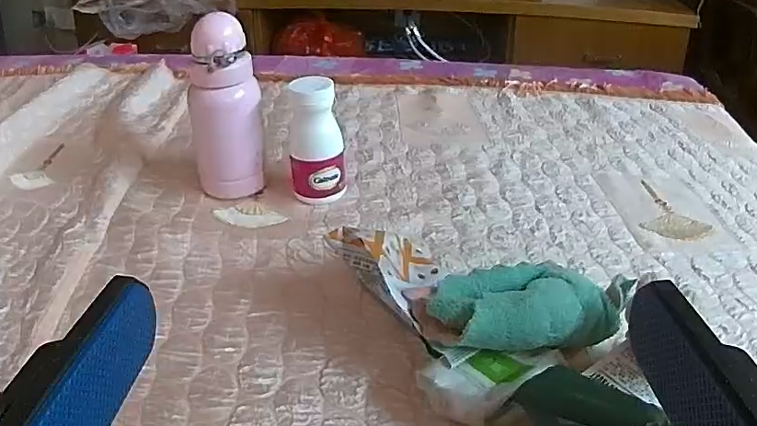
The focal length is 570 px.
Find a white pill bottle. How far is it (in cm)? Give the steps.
Location: (315, 142)
Edge pixels: (310, 76), (320, 202)
Apparent size = sqrt((320 - 310)^2 + (202 - 76)^2) = 126 px
True size ≈ 11.2 cm
Distance = focal length * true size / apparent size = 570 * 11.2 / 126 = 50.7 cm
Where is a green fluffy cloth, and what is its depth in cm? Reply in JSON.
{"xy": [510, 308], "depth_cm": 31.0}
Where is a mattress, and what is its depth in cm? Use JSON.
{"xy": [50, 179], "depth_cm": 52.7}
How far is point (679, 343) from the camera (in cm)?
8.6
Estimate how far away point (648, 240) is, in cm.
45.0
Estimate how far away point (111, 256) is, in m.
0.42
